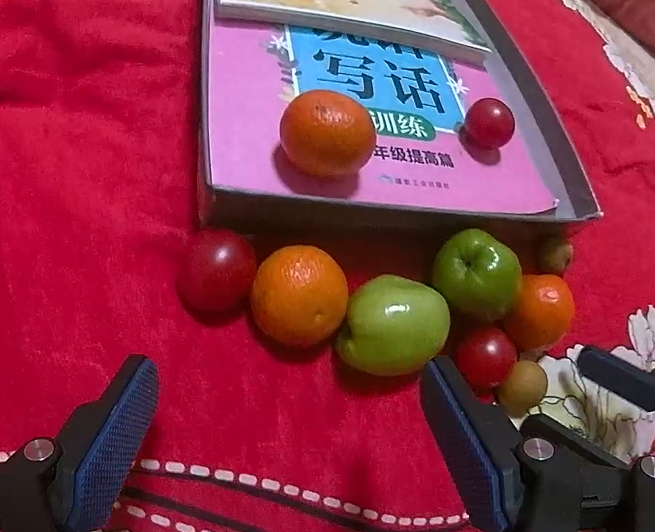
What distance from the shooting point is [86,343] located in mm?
136

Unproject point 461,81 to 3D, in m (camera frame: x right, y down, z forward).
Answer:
(0.096, -0.128, 0.272)

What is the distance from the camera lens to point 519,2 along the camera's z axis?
1.198ft

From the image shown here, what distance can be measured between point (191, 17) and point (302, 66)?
7.4 centimetres

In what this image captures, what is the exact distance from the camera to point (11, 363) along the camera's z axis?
123mm

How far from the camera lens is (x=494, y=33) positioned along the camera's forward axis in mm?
291

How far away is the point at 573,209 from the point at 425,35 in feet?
0.499

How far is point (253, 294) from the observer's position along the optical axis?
0.515ft

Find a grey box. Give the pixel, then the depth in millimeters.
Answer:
[386, 212], 168 millimeters

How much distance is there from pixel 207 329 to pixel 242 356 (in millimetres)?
17

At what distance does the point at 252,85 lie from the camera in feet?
0.680

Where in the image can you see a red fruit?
(488, 123)

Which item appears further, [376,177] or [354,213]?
[376,177]

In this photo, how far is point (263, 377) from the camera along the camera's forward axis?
159 millimetres

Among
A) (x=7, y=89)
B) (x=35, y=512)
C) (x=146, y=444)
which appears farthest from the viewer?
(x=7, y=89)

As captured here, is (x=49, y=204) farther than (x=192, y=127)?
No

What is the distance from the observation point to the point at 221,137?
18.7cm

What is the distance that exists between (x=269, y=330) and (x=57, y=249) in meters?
0.089

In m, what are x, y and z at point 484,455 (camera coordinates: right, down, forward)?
(0.033, 0.039, 0.079)
